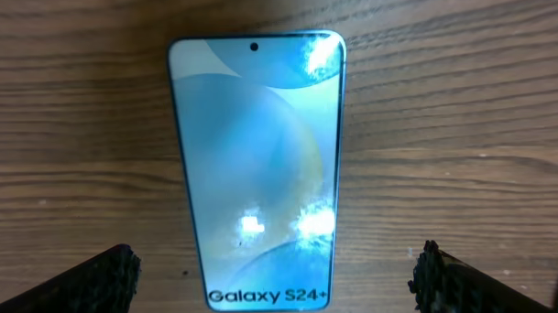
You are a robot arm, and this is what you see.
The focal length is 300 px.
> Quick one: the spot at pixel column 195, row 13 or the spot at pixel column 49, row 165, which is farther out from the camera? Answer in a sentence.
When the spot at pixel column 49, row 165 and the spot at pixel column 195, row 13 are compared by camera distance, the farther is the spot at pixel column 49, row 165.
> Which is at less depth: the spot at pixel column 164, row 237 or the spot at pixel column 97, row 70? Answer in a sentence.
The nearer to the camera, of the spot at pixel column 164, row 237 and the spot at pixel column 97, row 70, is the spot at pixel column 97, row 70.
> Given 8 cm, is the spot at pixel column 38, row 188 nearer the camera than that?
no
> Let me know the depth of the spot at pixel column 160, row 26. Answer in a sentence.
The camera depth at the spot at pixel column 160, row 26 is 12.8 cm.
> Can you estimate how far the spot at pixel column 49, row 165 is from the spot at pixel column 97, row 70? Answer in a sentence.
Measured point to point, the spot at pixel column 97, row 70 and the spot at pixel column 49, row 165 are 5.9 cm apart.
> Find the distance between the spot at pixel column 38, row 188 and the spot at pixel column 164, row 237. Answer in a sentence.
The vector from the spot at pixel column 38, row 188 to the spot at pixel column 164, row 237 has a length of 7.0 cm.
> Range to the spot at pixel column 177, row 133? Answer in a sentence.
The estimated depth of the spot at pixel column 177, row 133 from the camera is 14.7 cm.
